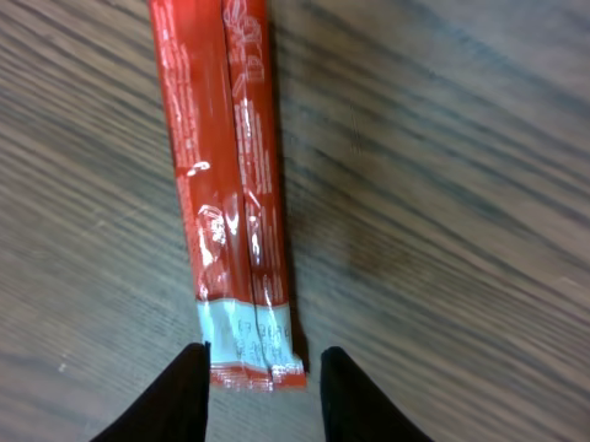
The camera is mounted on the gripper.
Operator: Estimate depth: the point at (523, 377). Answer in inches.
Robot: approx. 4.8 in
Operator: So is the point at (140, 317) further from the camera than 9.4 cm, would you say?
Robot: yes
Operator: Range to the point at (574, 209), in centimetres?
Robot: approx. 10.5 cm
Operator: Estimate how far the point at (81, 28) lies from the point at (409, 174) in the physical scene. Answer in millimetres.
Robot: approx. 98 mm
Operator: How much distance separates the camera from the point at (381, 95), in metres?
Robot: approx. 0.101 m
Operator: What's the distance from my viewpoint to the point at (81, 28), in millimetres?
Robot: approx. 105 mm
